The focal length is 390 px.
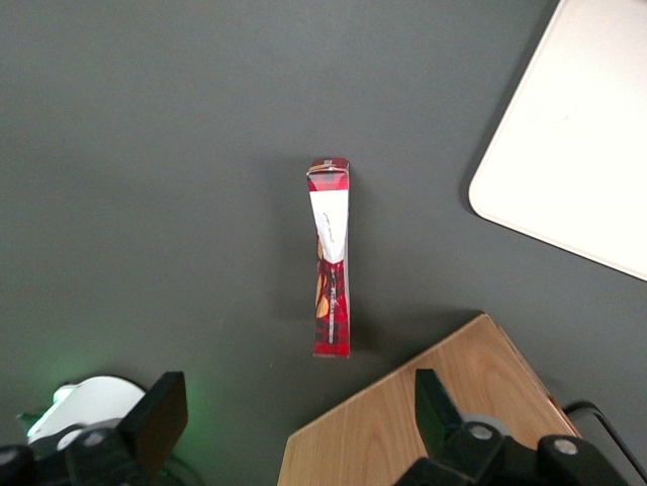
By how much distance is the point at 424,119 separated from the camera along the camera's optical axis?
44.9 centimetres

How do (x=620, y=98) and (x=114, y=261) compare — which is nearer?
(x=620, y=98)

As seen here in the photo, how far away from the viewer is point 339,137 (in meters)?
0.46

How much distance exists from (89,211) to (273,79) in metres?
0.30

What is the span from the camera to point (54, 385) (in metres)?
0.61

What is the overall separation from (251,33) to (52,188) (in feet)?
1.07

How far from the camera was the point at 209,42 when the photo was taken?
440 millimetres

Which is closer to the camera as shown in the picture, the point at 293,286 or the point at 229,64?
the point at 229,64

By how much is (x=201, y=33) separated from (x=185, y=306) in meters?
0.34

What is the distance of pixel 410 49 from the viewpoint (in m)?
0.43

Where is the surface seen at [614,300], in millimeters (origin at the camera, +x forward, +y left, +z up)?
(498, -368, -66)

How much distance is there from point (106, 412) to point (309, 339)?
31.1cm

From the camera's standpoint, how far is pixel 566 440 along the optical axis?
99 millimetres

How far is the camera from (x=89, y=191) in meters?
0.51

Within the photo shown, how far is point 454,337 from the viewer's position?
514mm

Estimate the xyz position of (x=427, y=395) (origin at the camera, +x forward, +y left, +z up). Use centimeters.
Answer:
(12.8, -3.3, -4.8)

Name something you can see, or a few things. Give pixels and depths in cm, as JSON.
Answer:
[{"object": "cream-white tray", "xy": [577, 153], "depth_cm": 44.5}, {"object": "red cookie box", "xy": [332, 257], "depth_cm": 39.4}, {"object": "wooden two-drawer cabinet", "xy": [374, 430], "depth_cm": 47.7}]
